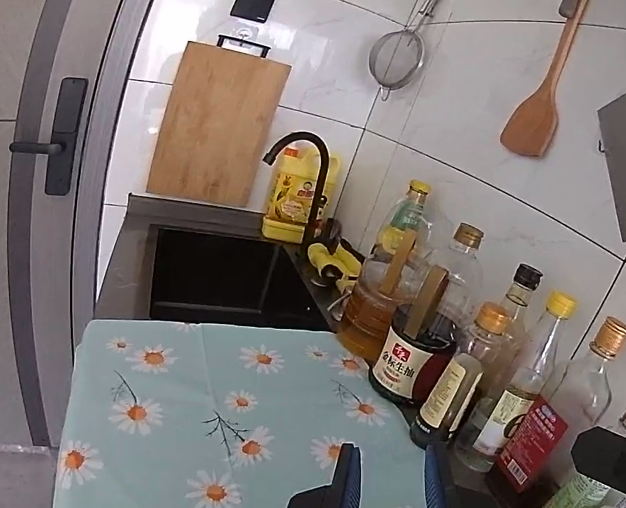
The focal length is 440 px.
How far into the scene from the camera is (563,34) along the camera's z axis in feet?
1.677

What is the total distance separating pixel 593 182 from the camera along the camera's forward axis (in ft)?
1.487

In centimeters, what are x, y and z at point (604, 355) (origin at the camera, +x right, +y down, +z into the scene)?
(28.7, 9.1, 35.6)

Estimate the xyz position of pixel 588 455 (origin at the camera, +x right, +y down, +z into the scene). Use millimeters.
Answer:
(97, 69, 120)

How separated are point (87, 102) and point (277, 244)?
595 mm

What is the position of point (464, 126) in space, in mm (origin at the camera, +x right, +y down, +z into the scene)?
(251, -233, 715)

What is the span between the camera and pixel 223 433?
17.27 inches

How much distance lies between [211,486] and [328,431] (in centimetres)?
16.6

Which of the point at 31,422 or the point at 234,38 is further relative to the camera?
the point at 31,422

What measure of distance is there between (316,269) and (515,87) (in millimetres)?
553

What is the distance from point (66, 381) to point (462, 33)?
1351 mm

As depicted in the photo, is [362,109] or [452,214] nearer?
[452,214]

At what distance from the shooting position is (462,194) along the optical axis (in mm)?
690

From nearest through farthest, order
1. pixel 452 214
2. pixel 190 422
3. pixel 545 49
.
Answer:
pixel 190 422 < pixel 545 49 < pixel 452 214

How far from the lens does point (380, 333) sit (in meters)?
0.639

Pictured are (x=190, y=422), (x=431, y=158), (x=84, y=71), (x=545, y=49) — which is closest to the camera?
(x=190, y=422)

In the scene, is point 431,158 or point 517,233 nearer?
point 517,233

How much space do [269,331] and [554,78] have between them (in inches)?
22.42

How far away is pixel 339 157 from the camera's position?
1111 millimetres

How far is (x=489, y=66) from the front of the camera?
0.673 m

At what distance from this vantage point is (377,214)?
0.951m

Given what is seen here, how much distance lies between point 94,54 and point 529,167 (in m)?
0.928

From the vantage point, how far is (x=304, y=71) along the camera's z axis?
39.10 inches
